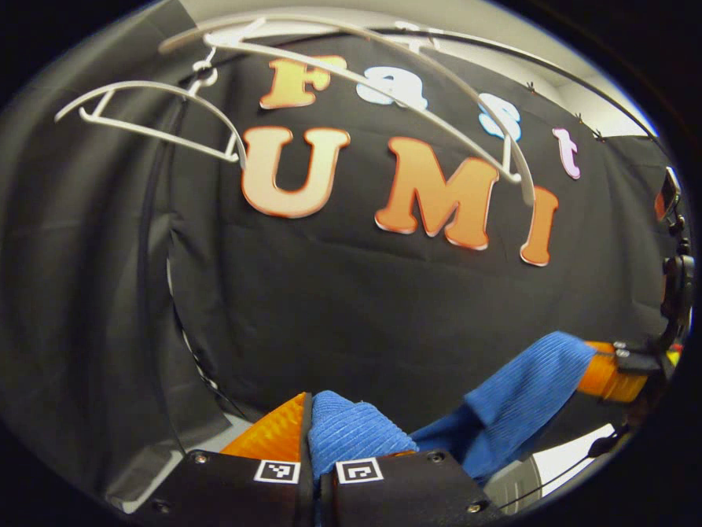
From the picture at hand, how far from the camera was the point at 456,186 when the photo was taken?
0.61 m

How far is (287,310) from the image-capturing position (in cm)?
68.9

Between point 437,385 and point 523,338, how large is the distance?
0.35 m

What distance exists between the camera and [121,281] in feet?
1.53

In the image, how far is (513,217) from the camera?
0.62m

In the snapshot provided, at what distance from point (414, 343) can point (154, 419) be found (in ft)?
3.06

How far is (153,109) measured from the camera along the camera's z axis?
444mm

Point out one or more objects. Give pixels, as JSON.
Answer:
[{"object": "blue ribbed garment", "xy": [360, 434]}, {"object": "hangers", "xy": [323, 63]}]

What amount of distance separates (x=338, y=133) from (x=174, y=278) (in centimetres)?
70.4

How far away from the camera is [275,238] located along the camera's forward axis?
2.153ft

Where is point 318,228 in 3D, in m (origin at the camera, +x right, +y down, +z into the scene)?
(-0.083, -0.104, 0.646)

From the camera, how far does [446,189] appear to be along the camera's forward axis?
61.2cm

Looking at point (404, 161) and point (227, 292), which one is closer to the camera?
point (404, 161)

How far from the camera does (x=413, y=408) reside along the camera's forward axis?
0.73 m

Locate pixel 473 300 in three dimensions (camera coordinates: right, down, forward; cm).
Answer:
(36.0, 11.8, 66.4)

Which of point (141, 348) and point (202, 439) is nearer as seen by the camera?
point (141, 348)

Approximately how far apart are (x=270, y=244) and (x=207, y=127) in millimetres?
510
